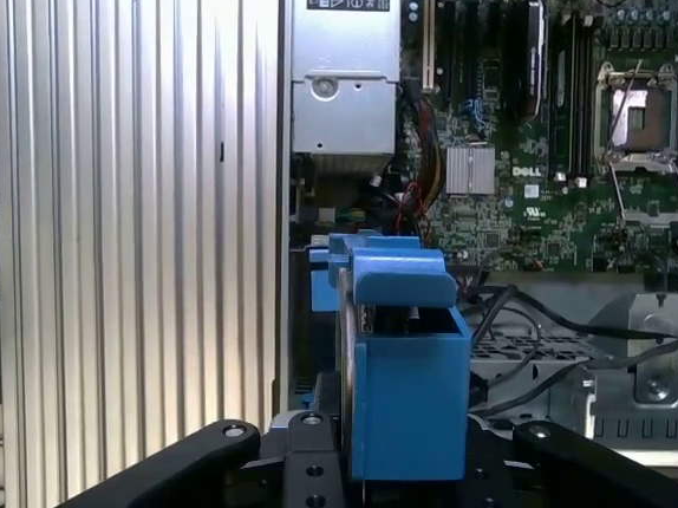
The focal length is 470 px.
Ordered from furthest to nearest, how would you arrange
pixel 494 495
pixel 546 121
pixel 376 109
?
pixel 546 121, pixel 376 109, pixel 494 495

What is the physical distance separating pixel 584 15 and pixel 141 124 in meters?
0.41

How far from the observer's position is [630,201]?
0.44 meters

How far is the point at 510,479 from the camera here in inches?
3.64

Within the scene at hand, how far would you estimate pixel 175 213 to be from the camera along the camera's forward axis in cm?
44.5

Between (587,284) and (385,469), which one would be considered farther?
(587,284)

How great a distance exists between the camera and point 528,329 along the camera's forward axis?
0.45 meters

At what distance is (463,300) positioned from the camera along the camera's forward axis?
43.2cm

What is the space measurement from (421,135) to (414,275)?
29.7 cm

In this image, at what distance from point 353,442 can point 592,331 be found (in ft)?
1.20

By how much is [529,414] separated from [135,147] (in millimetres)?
416

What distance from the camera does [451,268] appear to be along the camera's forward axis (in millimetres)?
430

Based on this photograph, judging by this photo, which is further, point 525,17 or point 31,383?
point 31,383

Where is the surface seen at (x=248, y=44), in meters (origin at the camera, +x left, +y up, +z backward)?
(0.086, 0.201, -0.443)

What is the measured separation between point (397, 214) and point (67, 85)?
1.108ft

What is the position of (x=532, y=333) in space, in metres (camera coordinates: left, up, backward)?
(-0.184, -0.076, -0.449)

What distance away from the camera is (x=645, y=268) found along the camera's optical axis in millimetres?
437

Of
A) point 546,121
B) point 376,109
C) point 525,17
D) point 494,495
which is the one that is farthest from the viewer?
point 546,121

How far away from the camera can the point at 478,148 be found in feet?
1.39

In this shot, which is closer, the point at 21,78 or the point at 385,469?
the point at 385,469

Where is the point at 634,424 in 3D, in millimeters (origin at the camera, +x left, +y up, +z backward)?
(-229, -132, -362)

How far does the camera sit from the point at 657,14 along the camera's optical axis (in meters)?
0.42

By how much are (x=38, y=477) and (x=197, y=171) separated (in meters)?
0.34
